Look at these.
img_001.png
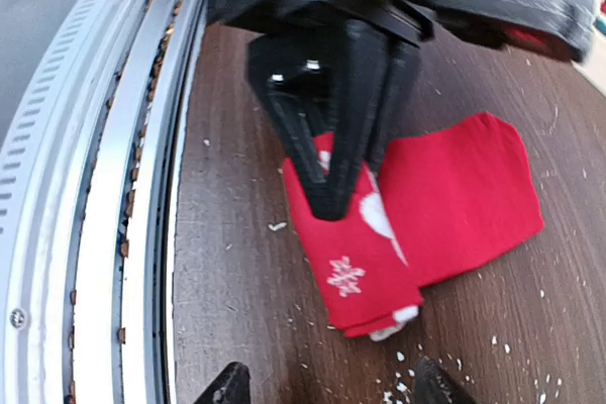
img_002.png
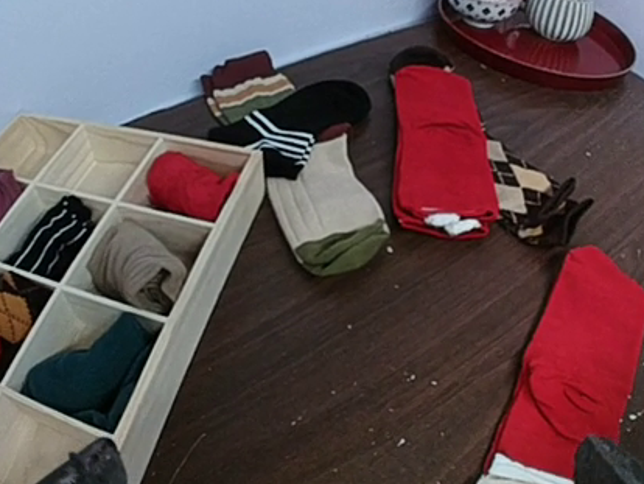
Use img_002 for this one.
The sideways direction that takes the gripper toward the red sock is right.
